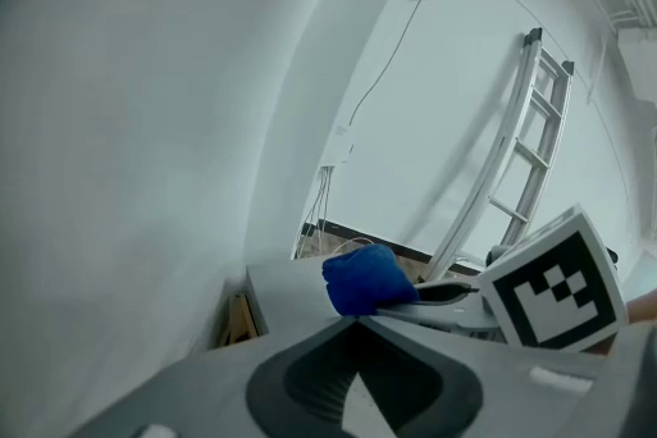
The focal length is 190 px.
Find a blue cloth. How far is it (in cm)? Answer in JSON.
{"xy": [365, 279], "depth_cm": 18.0}
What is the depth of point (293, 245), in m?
0.445
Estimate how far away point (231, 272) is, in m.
0.385
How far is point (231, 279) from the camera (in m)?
0.396
